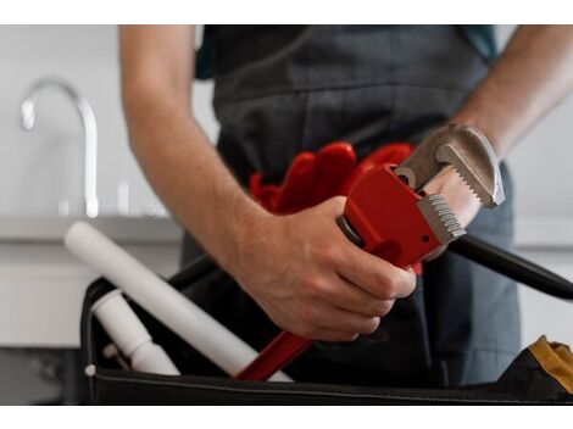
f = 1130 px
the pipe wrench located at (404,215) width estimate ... 10 centimetres
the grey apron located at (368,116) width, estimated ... 43 centimetres
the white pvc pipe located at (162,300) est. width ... 4 centimetres
